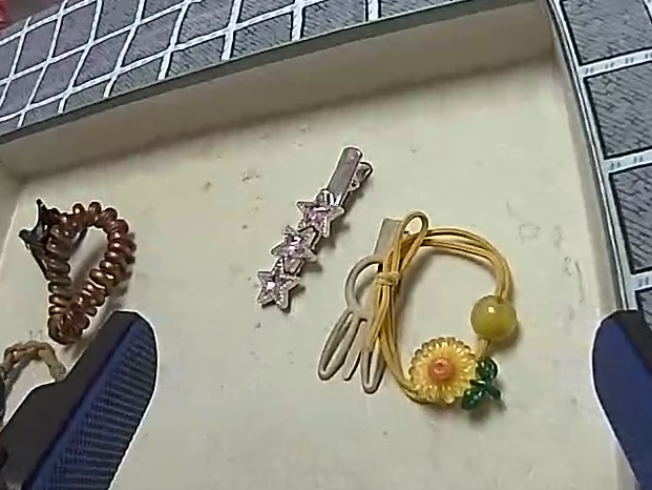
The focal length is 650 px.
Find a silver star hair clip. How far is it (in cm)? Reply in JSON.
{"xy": [298, 246], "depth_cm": 22.0}
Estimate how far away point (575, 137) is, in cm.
20.8
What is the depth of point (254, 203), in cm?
24.8
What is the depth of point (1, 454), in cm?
7.0
